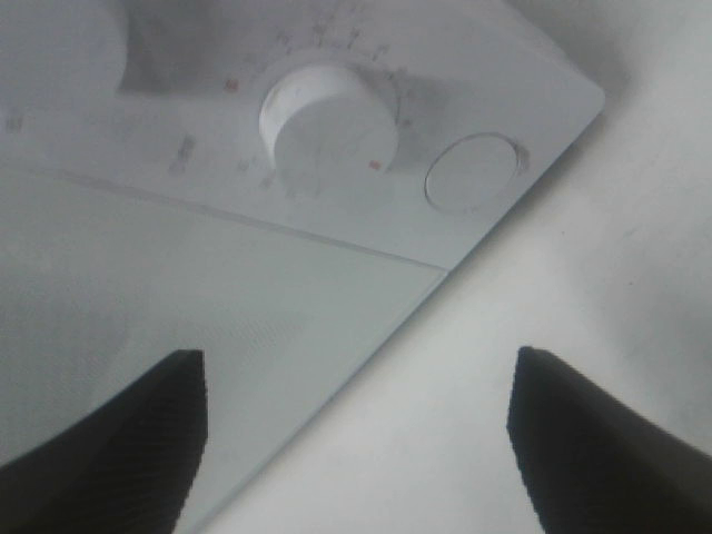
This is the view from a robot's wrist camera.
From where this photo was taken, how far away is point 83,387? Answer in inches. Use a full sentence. From the lens, point 83,387 is about 8.8 inches away.
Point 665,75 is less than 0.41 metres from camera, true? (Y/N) Y
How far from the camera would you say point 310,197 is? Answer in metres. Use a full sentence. Point 310,197 is at a depth of 0.186 metres.
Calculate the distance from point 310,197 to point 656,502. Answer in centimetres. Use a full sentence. The actual distance between point 310,197 and point 656,502 is close to 13.7 centimetres.
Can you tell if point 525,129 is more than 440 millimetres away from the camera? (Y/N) N
